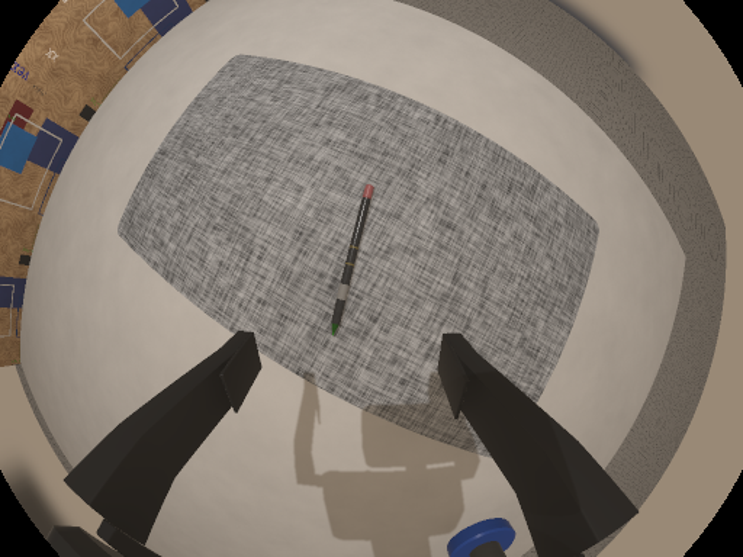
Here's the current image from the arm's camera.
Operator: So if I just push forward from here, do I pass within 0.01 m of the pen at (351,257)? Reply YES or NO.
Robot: NO
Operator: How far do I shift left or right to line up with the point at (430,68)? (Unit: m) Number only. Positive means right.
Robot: +0.083
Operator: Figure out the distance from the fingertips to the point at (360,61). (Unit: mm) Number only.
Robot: 314
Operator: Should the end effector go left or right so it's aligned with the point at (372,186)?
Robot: right
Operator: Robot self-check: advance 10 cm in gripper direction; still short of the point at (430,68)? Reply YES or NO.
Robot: YES
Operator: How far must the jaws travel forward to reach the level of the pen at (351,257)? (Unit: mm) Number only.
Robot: 104
